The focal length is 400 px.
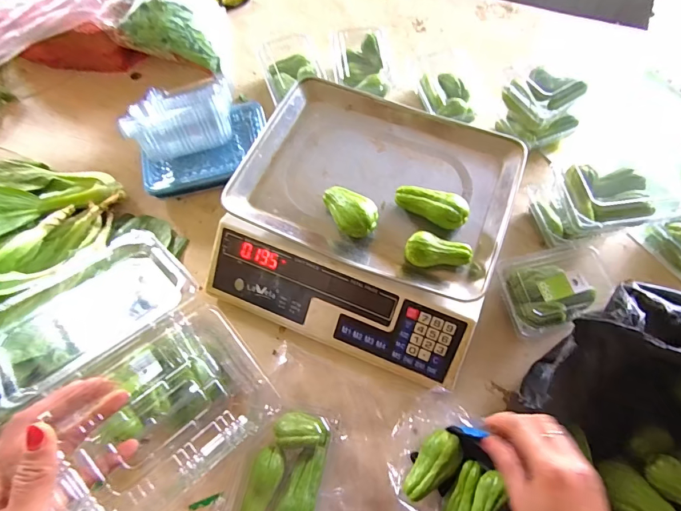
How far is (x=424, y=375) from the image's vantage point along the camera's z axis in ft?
1.572

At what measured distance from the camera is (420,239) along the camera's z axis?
44.1 centimetres

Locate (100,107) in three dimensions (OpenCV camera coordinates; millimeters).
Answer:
(-428, -267, 739)

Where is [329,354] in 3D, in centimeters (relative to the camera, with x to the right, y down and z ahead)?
(-1.3, 12.4, 50.6)

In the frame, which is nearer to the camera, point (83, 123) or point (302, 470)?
point (302, 470)

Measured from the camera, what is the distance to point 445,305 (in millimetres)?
458

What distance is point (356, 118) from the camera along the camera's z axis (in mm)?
549

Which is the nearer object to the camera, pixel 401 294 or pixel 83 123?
pixel 401 294

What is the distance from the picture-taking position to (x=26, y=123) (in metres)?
0.721

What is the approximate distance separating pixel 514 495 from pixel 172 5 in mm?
801

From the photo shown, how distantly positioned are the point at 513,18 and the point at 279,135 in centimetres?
54.7

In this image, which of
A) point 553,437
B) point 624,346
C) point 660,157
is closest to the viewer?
point 553,437

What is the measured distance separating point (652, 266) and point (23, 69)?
110.5 centimetres

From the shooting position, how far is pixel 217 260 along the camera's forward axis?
20.89 inches

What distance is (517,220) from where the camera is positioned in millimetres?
581

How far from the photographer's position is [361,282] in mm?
472

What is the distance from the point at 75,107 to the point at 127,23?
0.611ft

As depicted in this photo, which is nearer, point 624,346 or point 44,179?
point 624,346

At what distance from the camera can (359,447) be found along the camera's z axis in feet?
1.575

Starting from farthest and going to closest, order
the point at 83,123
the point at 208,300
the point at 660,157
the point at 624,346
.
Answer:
the point at 83,123 → the point at 660,157 → the point at 208,300 → the point at 624,346

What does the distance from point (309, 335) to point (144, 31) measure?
0.560 metres

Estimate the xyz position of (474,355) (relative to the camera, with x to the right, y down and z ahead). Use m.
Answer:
(0.170, 0.127, 0.498)

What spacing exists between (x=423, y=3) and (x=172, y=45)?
0.486m
